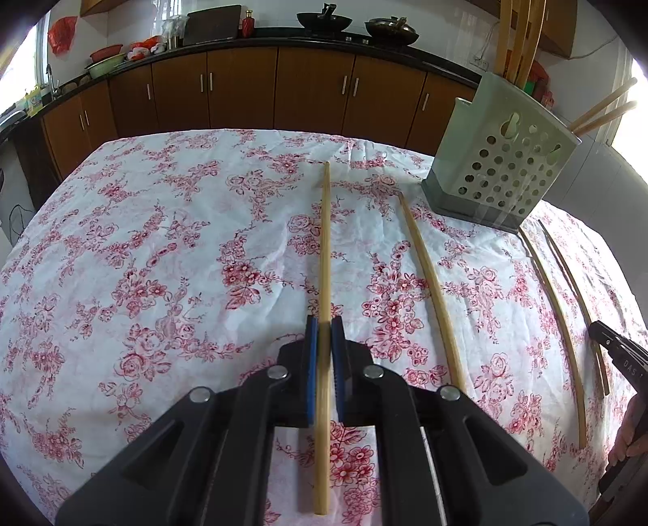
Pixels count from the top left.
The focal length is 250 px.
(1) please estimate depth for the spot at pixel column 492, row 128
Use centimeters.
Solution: Measured from the camera, the spot at pixel column 492, row 128 is 14.2 cm away.
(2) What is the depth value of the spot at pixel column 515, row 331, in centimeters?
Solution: Relative to the camera, the spot at pixel column 515, row 331 sits at a depth of 14.5 cm.
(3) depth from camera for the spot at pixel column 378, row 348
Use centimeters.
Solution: From the viewpoint of this photo, the spot at pixel column 378, row 348 is 12.9 cm away.
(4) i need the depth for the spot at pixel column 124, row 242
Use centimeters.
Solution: Relative to the camera, the spot at pixel column 124, row 242 sits at a depth of 14.7 cm.
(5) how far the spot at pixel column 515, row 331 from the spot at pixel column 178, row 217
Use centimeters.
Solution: From the spot at pixel column 515, row 331 to the spot at pixel column 178, row 217 it is 27.8 cm.
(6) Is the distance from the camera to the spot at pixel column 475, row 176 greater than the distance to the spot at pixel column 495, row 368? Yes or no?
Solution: yes
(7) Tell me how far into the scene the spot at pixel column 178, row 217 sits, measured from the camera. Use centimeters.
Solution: As far as I can tell, the spot at pixel column 178, row 217 is 17.0 cm from the camera.
